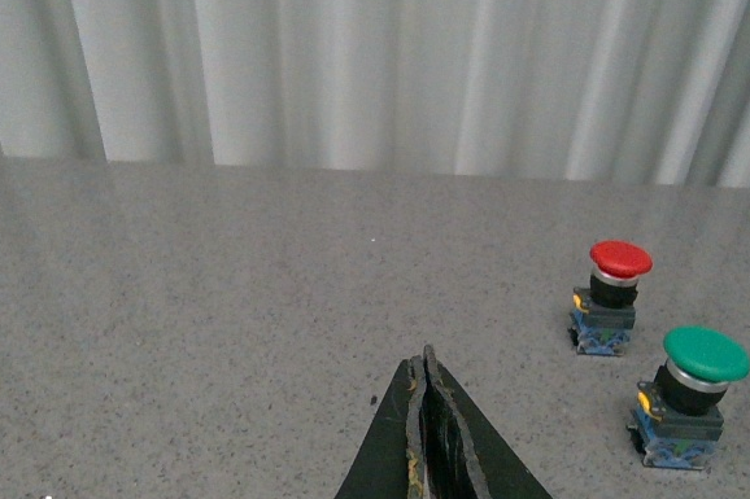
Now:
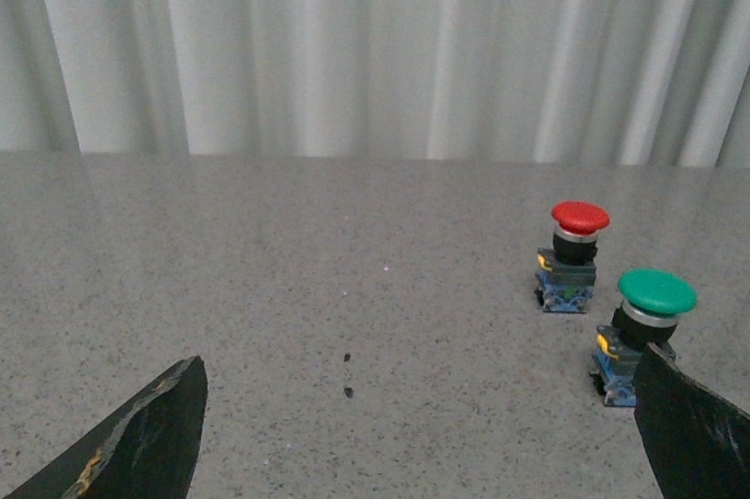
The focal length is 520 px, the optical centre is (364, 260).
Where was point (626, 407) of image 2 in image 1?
[666, 469]
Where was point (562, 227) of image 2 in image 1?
[601, 269]
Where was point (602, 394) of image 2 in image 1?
[641, 453]
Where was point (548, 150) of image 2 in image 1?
[581, 167]
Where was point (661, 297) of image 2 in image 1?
[711, 362]
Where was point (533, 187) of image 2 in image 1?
[565, 208]
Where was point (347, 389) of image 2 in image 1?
hidden
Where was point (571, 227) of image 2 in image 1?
[611, 270]
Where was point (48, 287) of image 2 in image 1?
[73, 310]
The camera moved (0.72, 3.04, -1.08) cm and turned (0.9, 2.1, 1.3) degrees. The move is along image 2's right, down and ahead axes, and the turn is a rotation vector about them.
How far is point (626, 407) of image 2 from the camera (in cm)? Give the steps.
Match in image 1: (666, 469)
Lens distortion: small
Without the rotation = (666, 469) rotated by (-0.9, -2.1, -1.3) degrees = (647, 468)
Parallax in y = 468 − 407 = 61 px
Pixels from centre = 468 − 260 = 208 px
Depth = (focal length × move down − pixels from centre × move ahead) ÷ parallax = (520 × 3.04 − 208 × (-1.08)) ÷ 61 = (1580.8 − (-224.64)) ÷ 61 = 1805.44 ÷ 61 = 29.6 cm
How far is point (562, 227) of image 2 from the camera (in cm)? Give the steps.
Match in image 1: (601, 269)
Lens distortion: small
Without the rotation = (601, 269) rotated by (-0.9, -2.1, -1.3) degrees = (579, 272)
Parallax in y = 272 − 227 = 45 px
Pixels from centre = 272 − 260 = 12 px
Depth = (focal length × move down − pixels from centre × move ahead) ÷ parallax = (520 × 3.04 − 12 × (-1.08)) ÷ 45 = (1580.8 − (-12.96)) ÷ 45 = 1593.76 ÷ 45 = 35.4 cm
